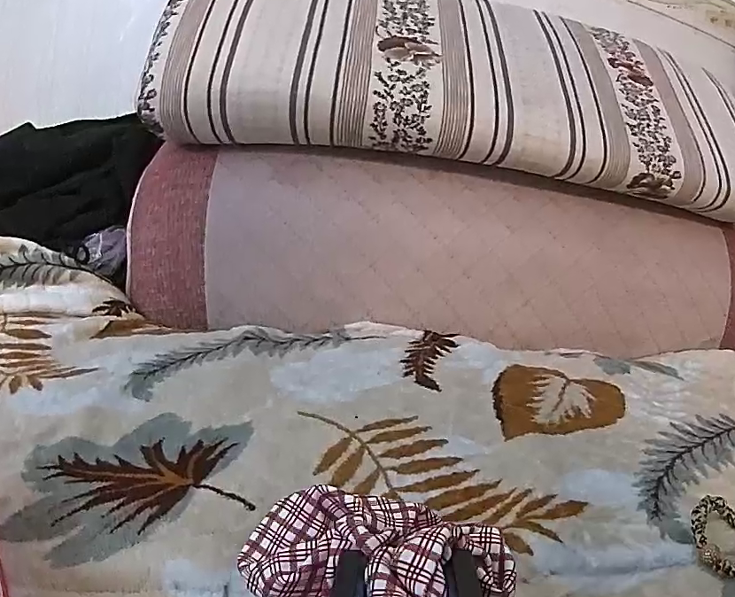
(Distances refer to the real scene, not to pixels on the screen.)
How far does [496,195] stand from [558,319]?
0.150 meters

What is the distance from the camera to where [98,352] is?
0.433 meters

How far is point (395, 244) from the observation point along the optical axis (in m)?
0.551

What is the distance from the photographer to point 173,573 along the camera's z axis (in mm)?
214

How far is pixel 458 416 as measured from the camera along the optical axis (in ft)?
1.252

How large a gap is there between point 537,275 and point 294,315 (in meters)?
0.257

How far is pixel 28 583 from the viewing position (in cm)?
19.3

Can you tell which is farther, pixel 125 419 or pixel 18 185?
pixel 18 185

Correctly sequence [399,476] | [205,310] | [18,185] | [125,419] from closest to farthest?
[399,476]
[125,419]
[205,310]
[18,185]

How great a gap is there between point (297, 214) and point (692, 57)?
746 millimetres

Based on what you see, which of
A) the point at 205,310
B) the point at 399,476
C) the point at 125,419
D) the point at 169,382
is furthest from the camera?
the point at 205,310

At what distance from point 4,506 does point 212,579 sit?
138 mm

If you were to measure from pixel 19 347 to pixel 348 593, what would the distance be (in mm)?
444

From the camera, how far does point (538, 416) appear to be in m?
0.389

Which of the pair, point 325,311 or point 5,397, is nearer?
point 5,397

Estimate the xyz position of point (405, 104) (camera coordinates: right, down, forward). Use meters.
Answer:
(0.032, -0.186, 0.493)

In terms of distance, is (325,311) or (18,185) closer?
(325,311)

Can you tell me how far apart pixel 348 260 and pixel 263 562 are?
43.3 centimetres

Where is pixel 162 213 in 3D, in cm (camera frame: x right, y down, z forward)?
(-21.5, -9.7, 54.6)

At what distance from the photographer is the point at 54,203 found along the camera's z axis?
593 millimetres

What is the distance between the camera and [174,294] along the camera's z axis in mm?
543

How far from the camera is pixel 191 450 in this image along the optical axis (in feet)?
1.025

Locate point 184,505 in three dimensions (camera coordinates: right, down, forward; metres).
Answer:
(-0.099, 0.105, 0.262)
